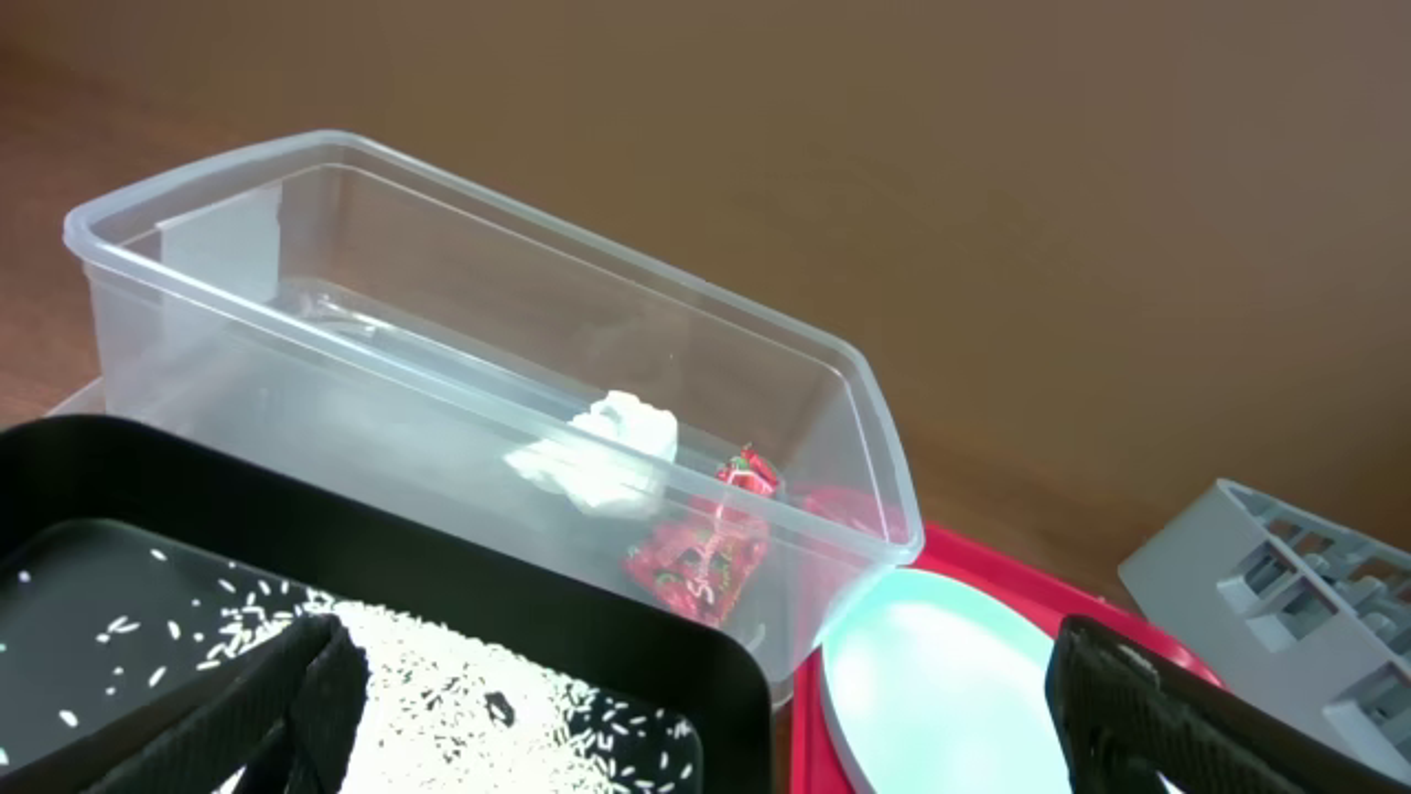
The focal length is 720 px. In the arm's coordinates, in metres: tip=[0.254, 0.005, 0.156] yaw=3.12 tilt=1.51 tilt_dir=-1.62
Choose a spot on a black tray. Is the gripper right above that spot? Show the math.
Black tray: at (115, 492)
Going straight down, the gripper lands: below the image
Error right in the image ~ -0.163 m
Error up in the image ~ 0.137 m
Image right, in the arm's axes = (cos(yaw), sin(yaw)) = (cos(3.12), sin(3.12)) = (-1.000, 0.022)
Image up, in the arm's axes = (-sin(yaw), cos(yaw)) = (-0.022, -1.000)
Move = error right * image right + error up * image up = -0.163 * (-1.000, 0.022) + 0.137 * (-0.022, -1.000) = (0.160, -0.141) m
New position = tip + move = (0.254, 0.005) + (0.160, -0.141) = (0.414, -0.136) m
Length of the move = sqrt(0.160**2 + (-0.141)**2) = 0.213 m
Lined up (within 0.02 m)? 0.213 >= 0.02, so no
